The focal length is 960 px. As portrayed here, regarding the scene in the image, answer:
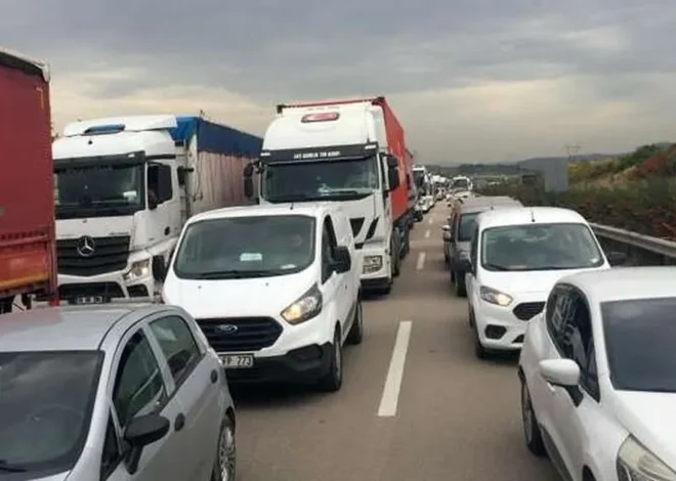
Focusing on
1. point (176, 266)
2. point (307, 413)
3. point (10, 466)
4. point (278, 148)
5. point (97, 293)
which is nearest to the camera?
point (10, 466)

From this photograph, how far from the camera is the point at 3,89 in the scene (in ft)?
31.2

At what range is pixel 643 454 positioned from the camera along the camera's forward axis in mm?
4238

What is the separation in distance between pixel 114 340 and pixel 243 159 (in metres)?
17.6

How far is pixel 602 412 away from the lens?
4.87 m

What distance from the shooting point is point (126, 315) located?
550 centimetres

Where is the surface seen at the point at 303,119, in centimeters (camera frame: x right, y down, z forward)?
(-66, -234, 1852)

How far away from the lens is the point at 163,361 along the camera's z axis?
17.7 ft

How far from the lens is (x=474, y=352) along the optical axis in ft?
38.4

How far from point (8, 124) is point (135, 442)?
19.7 ft

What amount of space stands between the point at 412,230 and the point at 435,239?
712cm

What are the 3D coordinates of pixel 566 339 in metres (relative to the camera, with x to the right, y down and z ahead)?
(1.46, 0.63, 6.11)

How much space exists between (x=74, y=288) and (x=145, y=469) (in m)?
11.0

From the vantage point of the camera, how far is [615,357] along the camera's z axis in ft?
17.4

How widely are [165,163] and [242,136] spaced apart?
248 inches

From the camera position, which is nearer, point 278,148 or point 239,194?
point 278,148

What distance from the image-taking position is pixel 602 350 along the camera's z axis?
5363 millimetres

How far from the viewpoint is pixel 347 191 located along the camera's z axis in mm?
17531

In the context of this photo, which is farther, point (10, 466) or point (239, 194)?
point (239, 194)

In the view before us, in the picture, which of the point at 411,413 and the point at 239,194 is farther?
the point at 239,194

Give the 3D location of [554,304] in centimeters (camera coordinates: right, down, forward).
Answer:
(156, 46, 690)

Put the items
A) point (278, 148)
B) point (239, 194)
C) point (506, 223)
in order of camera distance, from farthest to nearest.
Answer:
1. point (239, 194)
2. point (278, 148)
3. point (506, 223)

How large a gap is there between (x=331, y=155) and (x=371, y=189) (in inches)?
38.1
